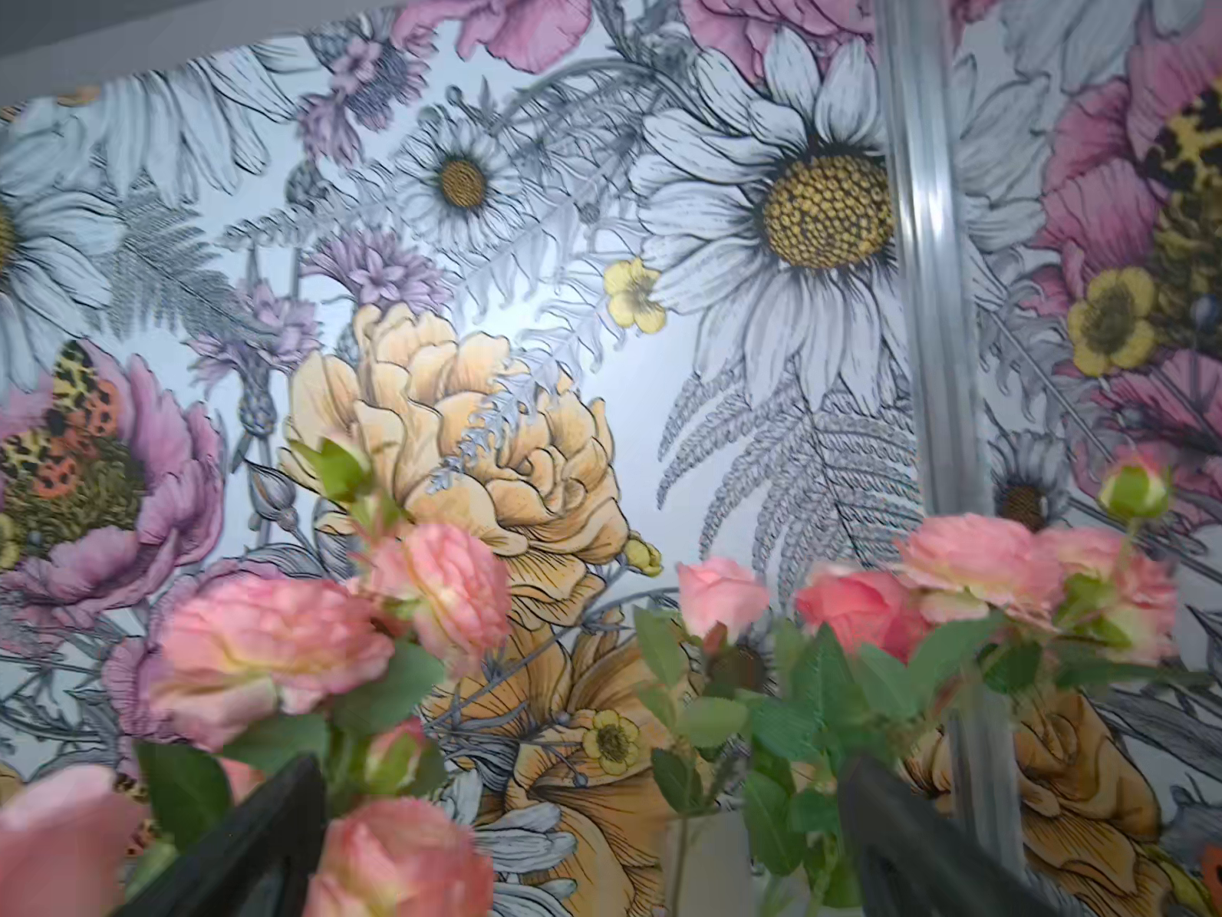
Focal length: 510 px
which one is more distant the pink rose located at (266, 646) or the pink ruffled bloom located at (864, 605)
The pink ruffled bloom.
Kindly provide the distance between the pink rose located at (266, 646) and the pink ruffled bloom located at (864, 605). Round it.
29 cm or so.
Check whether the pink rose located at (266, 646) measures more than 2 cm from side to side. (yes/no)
Yes
